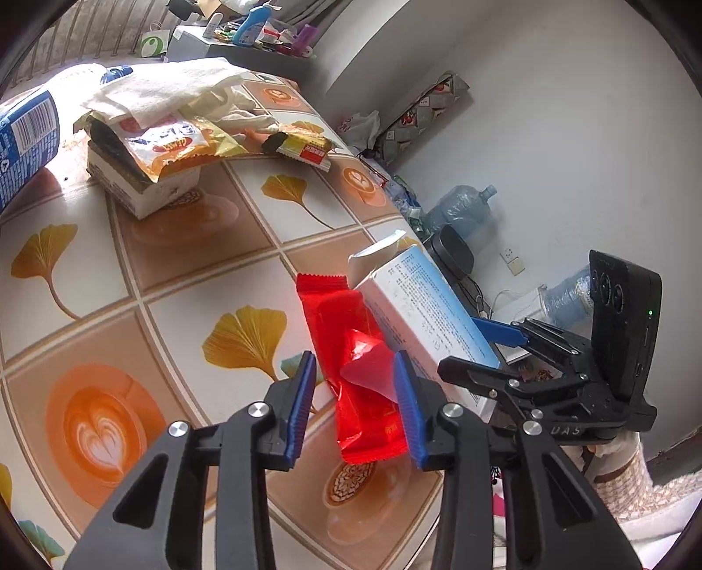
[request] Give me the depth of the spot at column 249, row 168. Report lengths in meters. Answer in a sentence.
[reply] Relative to the camera, the spot at column 249, row 168 sits at a depth of 0.201 m.
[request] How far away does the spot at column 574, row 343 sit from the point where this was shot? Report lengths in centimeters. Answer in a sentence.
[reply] The depth of the spot at column 574, row 343 is 16.6 cm.
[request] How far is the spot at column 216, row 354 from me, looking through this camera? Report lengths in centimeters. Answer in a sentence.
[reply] Along the camera's viewing axis, the spot at column 216, row 354 is 12.4 cm out.
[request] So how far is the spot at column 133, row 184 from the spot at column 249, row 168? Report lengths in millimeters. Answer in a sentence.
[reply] The estimated distance from the spot at column 249, row 168 to the spot at column 133, row 184 is 113 mm.
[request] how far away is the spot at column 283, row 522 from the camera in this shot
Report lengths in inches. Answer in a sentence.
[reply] The z-distance from the camera to the spot at column 283, row 522 is 3.8 in.
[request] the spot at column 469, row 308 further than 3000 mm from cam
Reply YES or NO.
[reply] NO.
